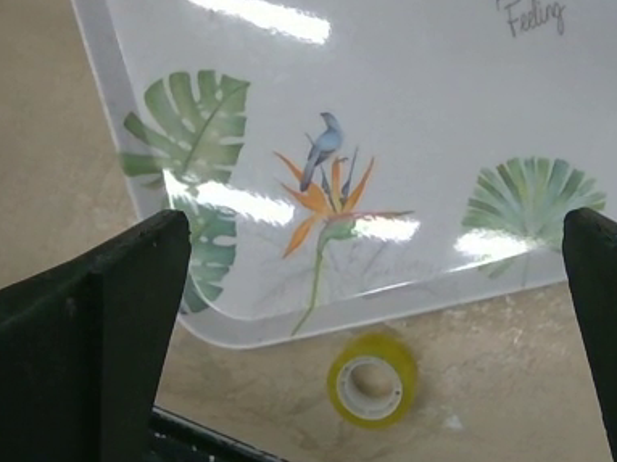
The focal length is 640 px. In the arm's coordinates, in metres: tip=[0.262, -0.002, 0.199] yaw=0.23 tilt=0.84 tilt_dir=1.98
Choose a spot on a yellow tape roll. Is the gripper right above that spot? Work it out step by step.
Yellow tape roll: pixel (372, 379)
Spot straight below the gripper: (447, 158)
Offset right in the picture ≈ -0.042 m
Offset up in the picture ≈ -0.124 m
Picture right, in the arm's axes = (cos(yaw), sin(yaw)) = (cos(0.23), sin(0.23)) = (0.974, 0.228)
Picture up, in the arm's axes = (-sin(yaw), cos(yaw)) = (-0.228, 0.974)
Move = offset right × picture right + offset up × picture up = -0.042 × (0.974, 0.228) + (-0.124) × (-0.228, 0.974) = (-0.013, -0.130) m
Goal = tip + move = (0.262, -0.002) + (-0.013, -0.130) = (0.249, -0.132) m
Distance to move = √((-0.013)² + (-0.130)²) = 0.131 m
Lined up (within 0.02 m)? 0.131 ≥ 0.02, so no
